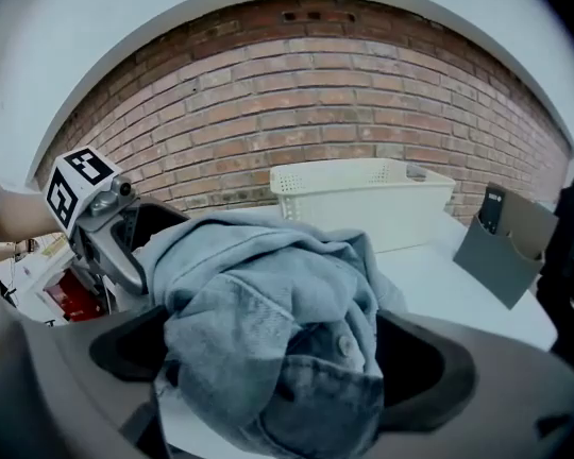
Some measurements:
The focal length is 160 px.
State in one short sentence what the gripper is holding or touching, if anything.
The gripper is holding a bunched-up piece of blue denim clothing.
Distance of the brick wall seen at (330,101) from the lens in cm? No need to be exact. Don't use digits.
Forty-one centimetres.
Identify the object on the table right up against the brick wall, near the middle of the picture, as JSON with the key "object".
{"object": "cream plastic basket"}
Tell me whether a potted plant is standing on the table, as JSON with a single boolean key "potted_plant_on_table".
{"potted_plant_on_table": false}
